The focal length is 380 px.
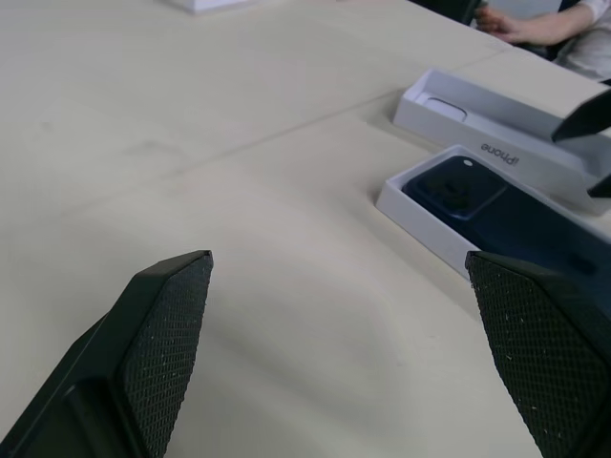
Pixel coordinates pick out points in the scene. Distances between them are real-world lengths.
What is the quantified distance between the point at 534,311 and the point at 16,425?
0.089 m

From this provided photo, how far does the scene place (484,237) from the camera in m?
0.204

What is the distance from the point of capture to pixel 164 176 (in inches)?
8.91

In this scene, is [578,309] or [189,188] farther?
[189,188]

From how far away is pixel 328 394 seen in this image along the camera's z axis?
5.74 inches

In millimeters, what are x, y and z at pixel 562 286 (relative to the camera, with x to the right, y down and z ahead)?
(49, 11, 71)

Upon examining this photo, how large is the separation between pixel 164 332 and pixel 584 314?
0.075 m

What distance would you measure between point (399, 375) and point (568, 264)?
4.84 inches

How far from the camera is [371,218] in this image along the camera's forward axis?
0.230 meters

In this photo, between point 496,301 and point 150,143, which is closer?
point 496,301

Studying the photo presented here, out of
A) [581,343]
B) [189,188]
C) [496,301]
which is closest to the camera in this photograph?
[581,343]

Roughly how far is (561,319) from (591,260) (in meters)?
0.186

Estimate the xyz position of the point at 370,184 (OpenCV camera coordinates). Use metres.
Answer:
(0.044, -0.031, 0.255)

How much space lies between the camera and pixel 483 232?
0.206 m

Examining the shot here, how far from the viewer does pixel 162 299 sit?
0.230 ft

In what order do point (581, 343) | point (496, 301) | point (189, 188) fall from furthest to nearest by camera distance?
point (189, 188) > point (496, 301) > point (581, 343)

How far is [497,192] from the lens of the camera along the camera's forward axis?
23.5cm

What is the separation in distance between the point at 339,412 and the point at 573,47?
116.7 cm

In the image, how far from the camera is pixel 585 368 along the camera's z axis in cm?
6.0

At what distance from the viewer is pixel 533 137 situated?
0.343 metres

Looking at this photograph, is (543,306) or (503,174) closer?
(543,306)

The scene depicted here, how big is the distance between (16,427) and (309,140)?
0.824 ft

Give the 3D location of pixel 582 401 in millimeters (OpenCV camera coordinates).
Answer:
(45, 28, 61)
